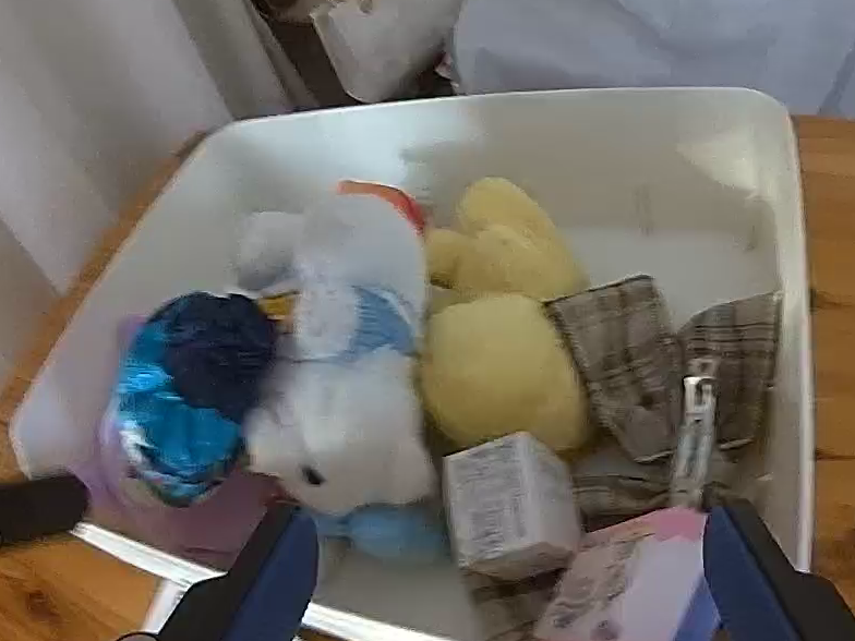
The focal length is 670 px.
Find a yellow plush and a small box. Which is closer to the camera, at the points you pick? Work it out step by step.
Yellow plush: at (504, 351), depth ≈ 24.2 cm
Small box: at (509, 504), depth ≈ 21.3 cm
Compare the depths: 21.3 < 24.2
Closer to the camera: small box
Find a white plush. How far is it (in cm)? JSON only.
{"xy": [340, 395], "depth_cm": 21.4}
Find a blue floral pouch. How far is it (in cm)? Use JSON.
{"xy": [193, 389], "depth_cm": 20.9}
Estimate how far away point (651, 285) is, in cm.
29.5
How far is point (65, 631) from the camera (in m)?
0.267
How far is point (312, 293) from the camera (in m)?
0.209
